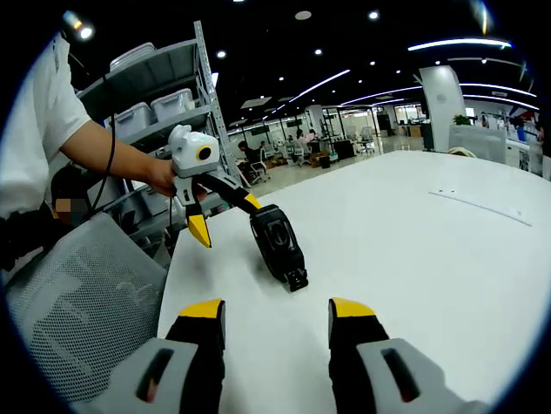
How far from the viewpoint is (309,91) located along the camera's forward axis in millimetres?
4829

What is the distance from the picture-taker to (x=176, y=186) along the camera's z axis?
0.264 meters

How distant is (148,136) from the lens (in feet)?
2.656

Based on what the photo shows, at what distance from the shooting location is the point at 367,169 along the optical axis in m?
0.622

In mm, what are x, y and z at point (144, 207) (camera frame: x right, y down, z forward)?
(-986, -11, 1144)

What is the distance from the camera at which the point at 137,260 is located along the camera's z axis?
26.6 cm

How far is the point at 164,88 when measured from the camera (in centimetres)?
116.9

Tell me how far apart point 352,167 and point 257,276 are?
2.067 ft

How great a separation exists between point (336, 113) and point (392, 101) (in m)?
2.141

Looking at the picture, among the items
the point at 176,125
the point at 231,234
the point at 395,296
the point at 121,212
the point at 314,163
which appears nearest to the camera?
the point at 395,296

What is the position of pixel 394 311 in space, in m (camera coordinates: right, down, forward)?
(0.114, 0.099, 0.128)

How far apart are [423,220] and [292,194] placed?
1.270ft

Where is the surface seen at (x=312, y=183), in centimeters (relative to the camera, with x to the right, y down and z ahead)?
(13.0, -8.2, 63.1)

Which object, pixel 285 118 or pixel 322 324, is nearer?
pixel 322 324

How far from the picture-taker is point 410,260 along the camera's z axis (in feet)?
0.589

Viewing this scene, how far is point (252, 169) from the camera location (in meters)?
4.436

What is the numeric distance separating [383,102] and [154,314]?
6.881 metres

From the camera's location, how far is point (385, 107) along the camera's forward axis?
185.17 inches

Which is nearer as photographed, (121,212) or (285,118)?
(121,212)

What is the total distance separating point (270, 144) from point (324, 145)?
1710 mm

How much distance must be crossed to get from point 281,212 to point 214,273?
0.158m

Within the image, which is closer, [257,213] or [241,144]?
[257,213]

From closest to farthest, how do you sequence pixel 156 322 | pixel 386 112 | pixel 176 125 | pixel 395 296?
pixel 395 296, pixel 156 322, pixel 176 125, pixel 386 112
